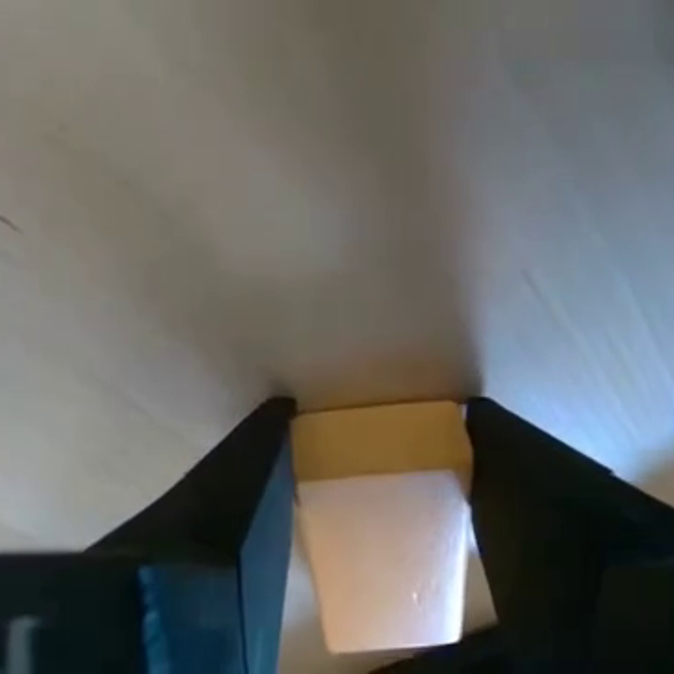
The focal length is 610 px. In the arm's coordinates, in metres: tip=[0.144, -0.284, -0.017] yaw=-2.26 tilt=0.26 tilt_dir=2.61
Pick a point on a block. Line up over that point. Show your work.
Block: pixel (379, 534)
Going straight down, the gripper lands at: (362, 438)
Error right in the picture ≈ 0.002 m
Error up in the picture ≈ -0.009 m
Picture right, in the arm's axes = (cos(yaw), sin(yaw)) = (cos(-2.26), sin(-2.26)) = (-0.636, -0.772)
Picture up, in the arm's axes = (-sin(yaw), cos(yaw)) = (0.772, -0.636)
Move = error right * picture right + error up * picture up = 0.002 * (-0.636, -0.772) + (-0.009) * (0.772, -0.636) = (-0.008, 0.004) m
Target = tip + move = (0.144, -0.284) + (-0.008, 0.004) = (0.136, -0.280) m
Distance to move = sqrt((-0.008)^2 + 0.004^2) = 0.009 m
Lined up to begin with (within 0.02 m)? 0.009 < 0.02, so yes
